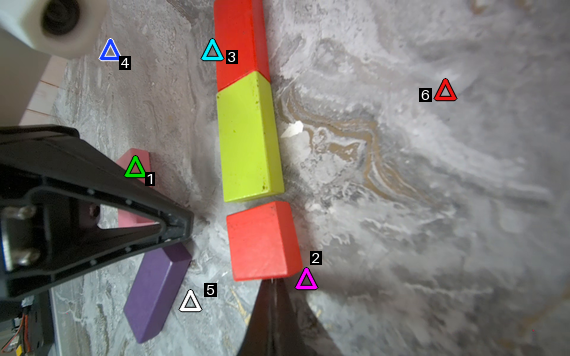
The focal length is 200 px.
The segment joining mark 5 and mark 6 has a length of 0.167 meters.
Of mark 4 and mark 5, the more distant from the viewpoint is mark 4.
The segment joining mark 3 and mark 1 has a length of 0.104 meters.
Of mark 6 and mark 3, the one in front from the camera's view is mark 6.
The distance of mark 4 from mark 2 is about 0.339 meters.
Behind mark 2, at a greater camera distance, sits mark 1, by 0.069 meters.
